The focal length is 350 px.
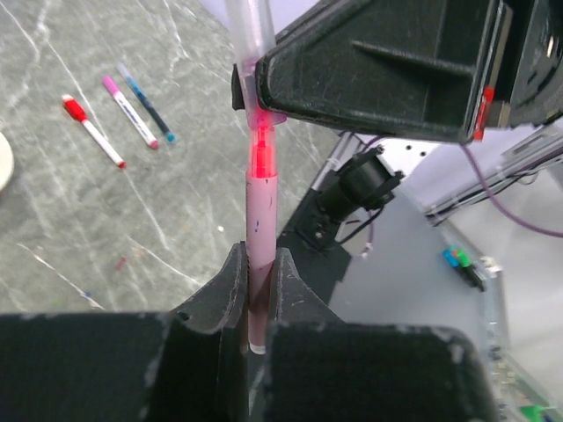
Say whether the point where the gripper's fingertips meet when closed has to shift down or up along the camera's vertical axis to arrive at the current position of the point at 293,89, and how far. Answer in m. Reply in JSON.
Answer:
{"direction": "up", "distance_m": 0.053}

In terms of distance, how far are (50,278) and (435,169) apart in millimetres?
766

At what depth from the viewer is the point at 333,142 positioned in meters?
0.76

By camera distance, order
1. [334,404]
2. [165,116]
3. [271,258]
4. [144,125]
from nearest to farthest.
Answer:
[334,404]
[271,258]
[144,125]
[165,116]

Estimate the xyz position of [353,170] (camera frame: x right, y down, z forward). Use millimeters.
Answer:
(108, -63, 509)

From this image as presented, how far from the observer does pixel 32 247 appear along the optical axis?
32.6cm

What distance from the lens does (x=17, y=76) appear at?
1.324 ft

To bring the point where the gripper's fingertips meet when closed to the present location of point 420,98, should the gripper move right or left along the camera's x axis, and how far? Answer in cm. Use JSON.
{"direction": "right", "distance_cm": 5.8}

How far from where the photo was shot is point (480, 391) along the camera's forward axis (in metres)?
0.03

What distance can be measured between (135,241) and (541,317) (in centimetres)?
115.8

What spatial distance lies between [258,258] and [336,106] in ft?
0.19

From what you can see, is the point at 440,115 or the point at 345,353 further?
the point at 440,115

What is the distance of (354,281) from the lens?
56.2cm

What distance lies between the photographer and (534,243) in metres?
0.90

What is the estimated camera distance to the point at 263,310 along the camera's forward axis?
0.13m

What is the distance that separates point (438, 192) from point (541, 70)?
0.71 meters

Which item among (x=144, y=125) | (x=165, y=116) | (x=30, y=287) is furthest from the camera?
(x=165, y=116)

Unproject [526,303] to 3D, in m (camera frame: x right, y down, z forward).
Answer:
(0.724, 0.266, 1.001)

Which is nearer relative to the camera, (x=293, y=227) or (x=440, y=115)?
(x=440, y=115)

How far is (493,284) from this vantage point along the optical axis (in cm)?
85.7

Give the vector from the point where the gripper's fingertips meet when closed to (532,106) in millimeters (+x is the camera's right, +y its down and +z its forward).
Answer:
(140, -74, 32)

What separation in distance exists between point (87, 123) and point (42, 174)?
0.300 ft

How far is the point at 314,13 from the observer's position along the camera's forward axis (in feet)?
0.36

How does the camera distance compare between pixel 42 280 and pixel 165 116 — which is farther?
pixel 165 116

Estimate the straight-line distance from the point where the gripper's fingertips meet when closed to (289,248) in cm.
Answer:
36.9

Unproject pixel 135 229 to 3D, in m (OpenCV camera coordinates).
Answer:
(-0.167, 0.018, 0.395)

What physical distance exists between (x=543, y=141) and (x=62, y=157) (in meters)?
0.82
